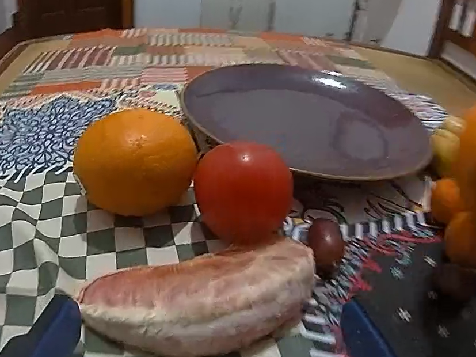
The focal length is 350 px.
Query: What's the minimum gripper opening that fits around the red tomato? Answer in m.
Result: The real-world width of the red tomato is close to 0.043 m.
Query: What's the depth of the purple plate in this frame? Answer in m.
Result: Seen from the camera, the purple plate lies at a depth of 0.266 m.
